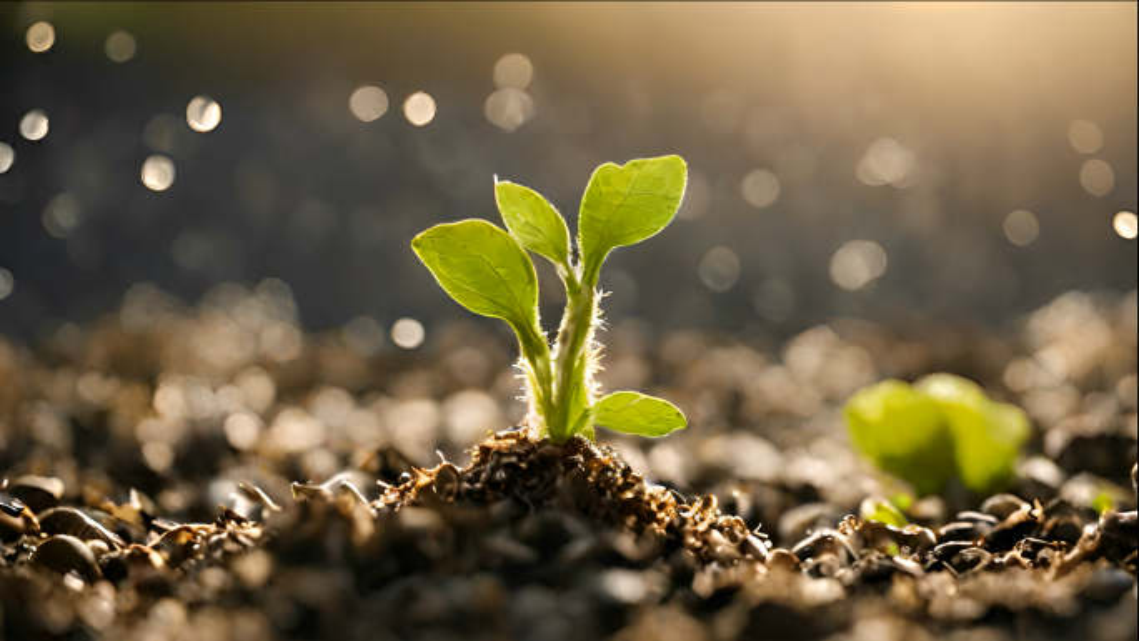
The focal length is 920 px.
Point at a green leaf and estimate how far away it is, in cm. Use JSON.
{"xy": [483, 272], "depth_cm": 15.6}
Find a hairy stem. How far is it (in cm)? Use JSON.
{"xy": [573, 360], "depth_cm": 15.8}
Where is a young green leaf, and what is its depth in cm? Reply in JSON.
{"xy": [628, 207], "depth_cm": 15.6}
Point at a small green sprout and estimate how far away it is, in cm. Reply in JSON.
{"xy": [515, 287], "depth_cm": 15.9}
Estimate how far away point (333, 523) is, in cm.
13.3
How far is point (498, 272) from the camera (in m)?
0.157
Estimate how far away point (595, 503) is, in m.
0.144
